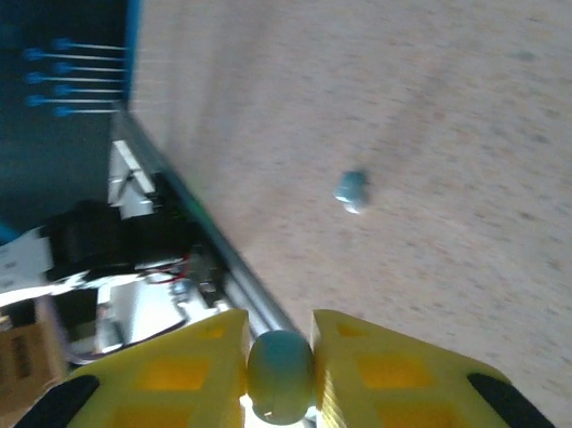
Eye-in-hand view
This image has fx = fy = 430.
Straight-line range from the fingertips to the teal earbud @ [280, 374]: 1.1 centimeters.
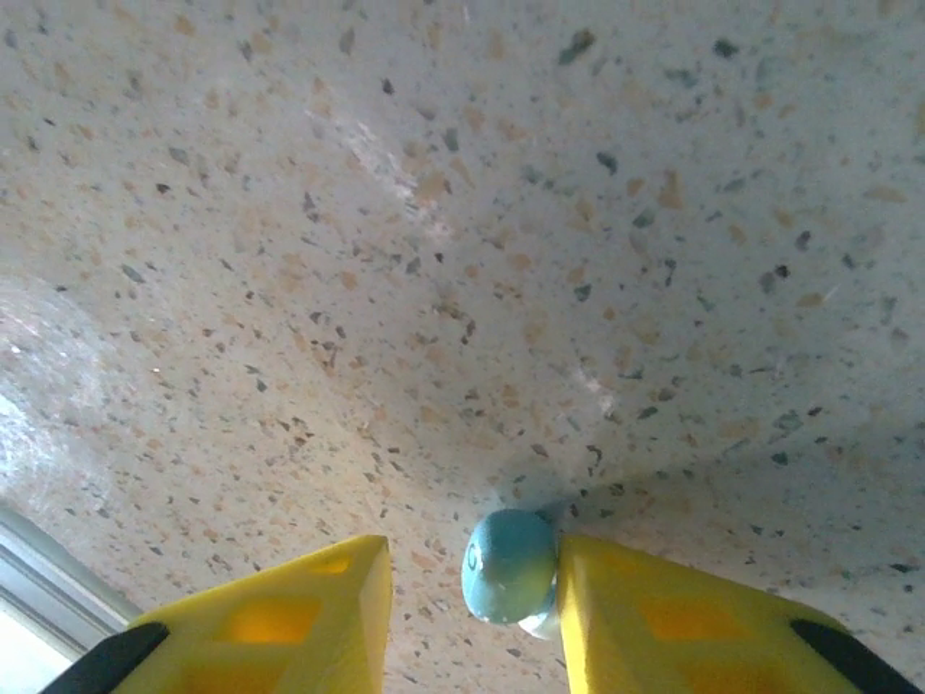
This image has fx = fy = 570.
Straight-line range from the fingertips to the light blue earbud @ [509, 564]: 0.7 centimeters.
